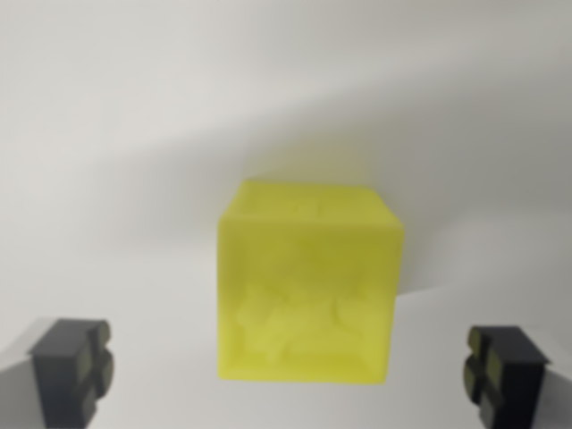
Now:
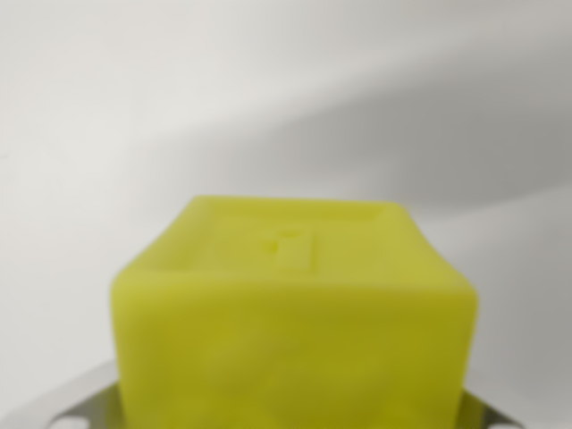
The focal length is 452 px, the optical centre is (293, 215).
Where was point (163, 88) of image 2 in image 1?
[142, 116]
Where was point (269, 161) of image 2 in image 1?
hidden
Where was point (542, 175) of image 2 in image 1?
out of view
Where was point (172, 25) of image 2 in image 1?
[154, 40]
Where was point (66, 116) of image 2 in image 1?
[23, 147]
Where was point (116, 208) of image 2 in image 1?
[84, 256]
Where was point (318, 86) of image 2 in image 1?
[332, 118]
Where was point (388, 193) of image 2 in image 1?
[412, 246]
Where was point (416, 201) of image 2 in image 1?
[444, 256]
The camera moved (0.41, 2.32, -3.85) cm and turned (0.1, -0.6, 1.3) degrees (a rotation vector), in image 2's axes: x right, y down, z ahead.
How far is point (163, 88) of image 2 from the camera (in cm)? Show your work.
Match in image 1: (142, 116)
Lens distortion: small
Without the rotation = (142, 116) rotated by (-0.1, 0.6, -1.3) degrees = (145, 121)
Disparity in y = 121 − 88 = 33 px
Pixels from centre = 121 − 215 = -94 px
Depth = (focal length × move down − pixels from centre × move ahead) ÷ disparity = (452 × 2.32 − (-94) × (-3.85)) ÷ 33 = (1048.64 − 361.9) ÷ 33 = 686.74 ÷ 33 = 20.8 cm
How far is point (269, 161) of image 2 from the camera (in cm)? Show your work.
Match in image 1: hidden, so can't triangulate
Depth by eye ≈ 22.4 cm
